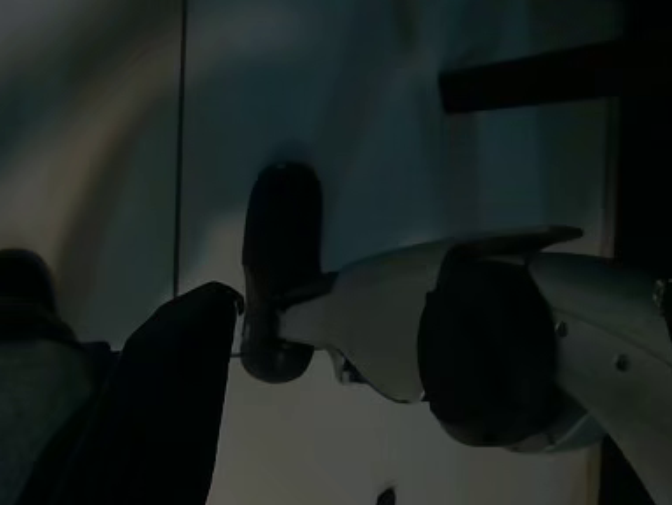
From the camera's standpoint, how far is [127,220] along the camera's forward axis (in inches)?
22.62

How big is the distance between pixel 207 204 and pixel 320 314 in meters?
0.15

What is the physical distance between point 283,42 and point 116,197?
0.617 ft

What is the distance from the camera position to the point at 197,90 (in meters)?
0.58

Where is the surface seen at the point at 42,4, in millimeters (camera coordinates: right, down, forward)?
(-213, -181, 522)

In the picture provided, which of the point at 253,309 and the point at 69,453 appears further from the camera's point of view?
the point at 253,309

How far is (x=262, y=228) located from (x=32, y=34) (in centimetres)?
22.8

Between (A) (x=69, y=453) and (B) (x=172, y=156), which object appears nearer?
(A) (x=69, y=453)

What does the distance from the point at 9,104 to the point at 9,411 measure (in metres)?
0.41

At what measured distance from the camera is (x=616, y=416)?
0.25 meters

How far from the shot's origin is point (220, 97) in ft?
1.93

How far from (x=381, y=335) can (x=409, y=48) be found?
0.36m

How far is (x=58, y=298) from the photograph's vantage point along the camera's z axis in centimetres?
56.5

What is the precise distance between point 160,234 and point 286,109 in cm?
14.9

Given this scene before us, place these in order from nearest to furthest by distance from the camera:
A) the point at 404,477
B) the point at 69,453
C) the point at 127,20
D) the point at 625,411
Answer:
the point at 69,453, the point at 625,411, the point at 127,20, the point at 404,477

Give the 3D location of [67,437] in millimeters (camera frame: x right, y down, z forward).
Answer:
(-27, 19, 76)

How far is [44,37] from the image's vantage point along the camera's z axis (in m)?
0.53

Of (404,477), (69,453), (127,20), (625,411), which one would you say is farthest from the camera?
(404,477)

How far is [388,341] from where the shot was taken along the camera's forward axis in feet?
1.27

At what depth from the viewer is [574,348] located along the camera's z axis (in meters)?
0.28

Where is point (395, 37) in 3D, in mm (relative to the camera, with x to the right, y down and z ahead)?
(55, -199, 651)

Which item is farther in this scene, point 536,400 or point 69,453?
point 536,400

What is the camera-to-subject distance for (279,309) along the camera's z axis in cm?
61.0
